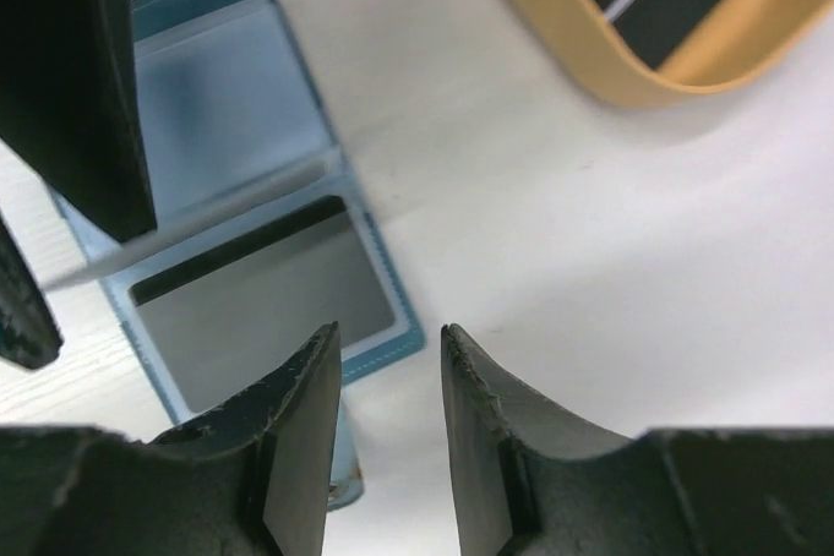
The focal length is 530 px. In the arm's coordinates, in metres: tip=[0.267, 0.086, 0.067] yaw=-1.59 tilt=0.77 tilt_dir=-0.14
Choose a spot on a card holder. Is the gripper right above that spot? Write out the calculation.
Card holder: pixel (262, 265)
Where the gripper would land: (374, 301)
Error right in the image ≈ -0.041 m
Error up in the image ≈ 0.014 m
Image right, in the arm's axes = (cos(yaw), sin(yaw)) = (cos(-1.59), sin(-1.59)) = (-0.019, -1.000)
Image up, in the arm's axes = (-sin(yaw), cos(yaw)) = (1.000, -0.019)
Move = error right × image right + error up × image up = -0.041 × (-0.019, -1.000) + 0.014 × (1.000, -0.019) = (0.015, 0.041) m
New position = tip + move = (0.267, 0.086) + (0.015, 0.041) = (0.282, 0.127) m
Length of the move = √(0.015² + 0.041²) = 0.044 m
Lined up (within 0.02 m)? 0.044 ≥ 0.02, so no
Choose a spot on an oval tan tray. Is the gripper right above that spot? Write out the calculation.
Oval tan tray: pixel (770, 9)
Where the gripper would land: (374, 301)
Error right in the image ≈ 0.149 m
Error up in the image ≈ 0.111 m
Image right, in the arm's axes = (cos(yaw), sin(yaw)) = (cos(-1.59), sin(-1.59)) = (-0.019, -1.000)
Image up, in the arm's axes = (-sin(yaw), cos(yaw)) = (1.000, -0.019)
Move = error right × image right + error up × image up = 0.149 × (-0.019, -1.000) + 0.111 × (1.000, -0.019) = (0.108, -0.151) m
New position = tip + move = (0.267, 0.086) + (0.108, -0.151) = (0.375, -0.065) m
Length of the move = √(0.108² + (-0.151)²) = 0.186 m
Lined up (within 0.02 m)? 0.186 ≥ 0.02, so no
